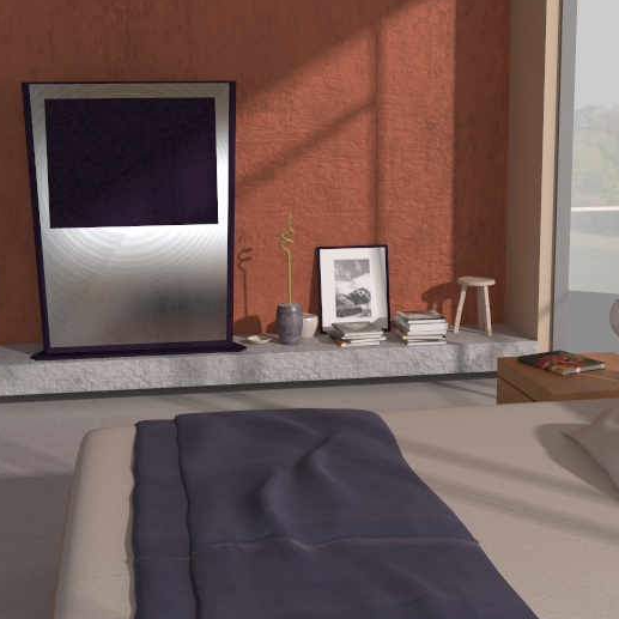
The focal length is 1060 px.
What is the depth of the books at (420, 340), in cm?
658.4
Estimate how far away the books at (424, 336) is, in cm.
655.8
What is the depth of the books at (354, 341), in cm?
654.7
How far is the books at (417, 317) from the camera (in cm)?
656.8
